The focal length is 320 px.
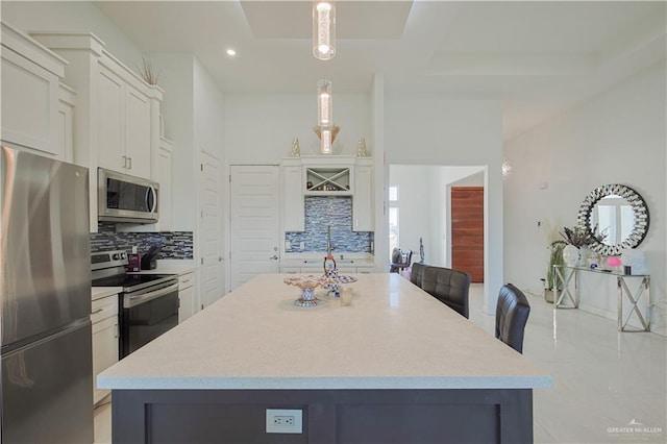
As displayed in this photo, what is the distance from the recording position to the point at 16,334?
4.86 feet

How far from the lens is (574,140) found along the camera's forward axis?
16.8ft

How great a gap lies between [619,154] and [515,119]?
5.85 feet

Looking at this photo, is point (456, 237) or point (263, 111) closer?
point (263, 111)

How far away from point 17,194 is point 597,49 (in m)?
5.57

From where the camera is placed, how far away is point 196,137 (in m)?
3.78

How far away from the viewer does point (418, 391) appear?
98 centimetres

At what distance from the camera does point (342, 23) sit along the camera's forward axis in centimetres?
286

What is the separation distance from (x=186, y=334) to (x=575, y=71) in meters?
5.14

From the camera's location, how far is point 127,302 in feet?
7.83

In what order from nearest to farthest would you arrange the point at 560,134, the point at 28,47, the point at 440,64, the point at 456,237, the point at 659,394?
the point at 28,47 < the point at 659,394 < the point at 440,64 < the point at 560,134 < the point at 456,237

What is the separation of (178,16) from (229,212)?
8.24 ft

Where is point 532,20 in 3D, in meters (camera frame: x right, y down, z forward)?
(2.01, -2.04, 3.25)

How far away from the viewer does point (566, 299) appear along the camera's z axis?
17.2ft

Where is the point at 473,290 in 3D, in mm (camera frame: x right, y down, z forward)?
(2859, 1392, 6559)

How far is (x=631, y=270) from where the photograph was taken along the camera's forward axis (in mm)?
3887

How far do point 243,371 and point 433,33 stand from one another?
362 centimetres

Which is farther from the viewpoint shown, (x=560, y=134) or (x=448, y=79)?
(x=560, y=134)

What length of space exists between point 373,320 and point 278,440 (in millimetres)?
649

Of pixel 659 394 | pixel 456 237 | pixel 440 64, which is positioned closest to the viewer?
pixel 659 394

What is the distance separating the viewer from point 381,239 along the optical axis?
13.9ft

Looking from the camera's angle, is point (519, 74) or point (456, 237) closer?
point (519, 74)

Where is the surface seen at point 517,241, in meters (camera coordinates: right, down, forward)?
(3.74, 0.39, 6.55)
